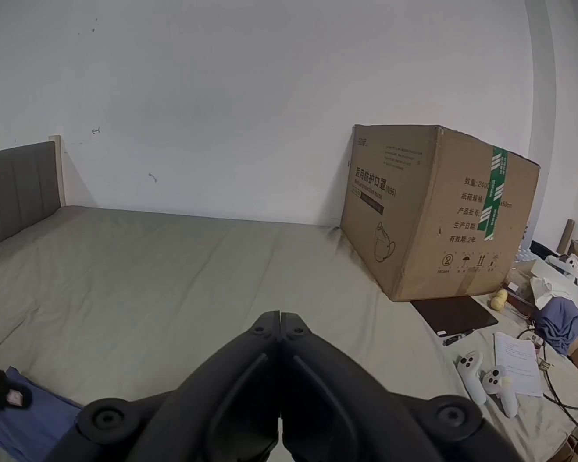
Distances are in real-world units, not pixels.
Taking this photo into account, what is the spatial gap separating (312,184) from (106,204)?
1064 mm

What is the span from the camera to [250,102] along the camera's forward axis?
976 millimetres

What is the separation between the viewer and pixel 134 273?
0.625 m

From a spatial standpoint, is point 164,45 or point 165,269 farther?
point 164,45

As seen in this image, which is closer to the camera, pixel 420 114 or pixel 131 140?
pixel 131 140

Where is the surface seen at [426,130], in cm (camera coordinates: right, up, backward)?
(35.7, 25.2, -54.8)

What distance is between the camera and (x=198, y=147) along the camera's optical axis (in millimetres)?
1028

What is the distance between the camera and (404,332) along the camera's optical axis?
1.800ft

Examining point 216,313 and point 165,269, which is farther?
point 165,269

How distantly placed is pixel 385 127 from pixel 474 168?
1.140ft

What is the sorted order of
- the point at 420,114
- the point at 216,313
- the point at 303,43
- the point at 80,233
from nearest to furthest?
the point at 216,313, the point at 80,233, the point at 303,43, the point at 420,114

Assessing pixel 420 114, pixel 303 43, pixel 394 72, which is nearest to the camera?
pixel 303 43

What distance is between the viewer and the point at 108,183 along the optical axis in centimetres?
103.0

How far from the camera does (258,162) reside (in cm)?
108.4

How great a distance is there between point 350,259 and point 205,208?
696 mm

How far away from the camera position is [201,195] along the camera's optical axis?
3.650 ft

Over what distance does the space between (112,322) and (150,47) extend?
1.129 m

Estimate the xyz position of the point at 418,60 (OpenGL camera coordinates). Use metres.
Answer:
(0.657, 0.824, -0.934)

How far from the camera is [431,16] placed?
2.717 feet

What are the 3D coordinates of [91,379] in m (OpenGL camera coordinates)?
(-0.341, -0.274, -0.298)

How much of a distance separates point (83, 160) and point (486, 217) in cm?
172.6

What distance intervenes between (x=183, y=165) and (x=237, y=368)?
1.138 metres

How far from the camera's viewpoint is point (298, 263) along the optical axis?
2.716 feet
